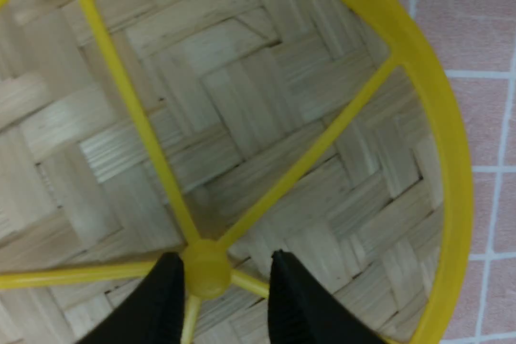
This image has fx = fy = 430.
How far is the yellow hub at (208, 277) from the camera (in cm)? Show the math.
Real size ~ 1.7 cm
Edge pixels: (202, 239), (212, 298)
Apparent size = sqrt((212 - 202)**2 + (298 - 239)**2) = 60 px
Distance from the camera = focal length * real size / apparent size = 430 * 1.7 / 60 = 12.2 cm
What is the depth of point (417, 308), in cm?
17.0
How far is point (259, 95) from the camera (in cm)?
14.2
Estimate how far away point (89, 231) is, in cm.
13.5
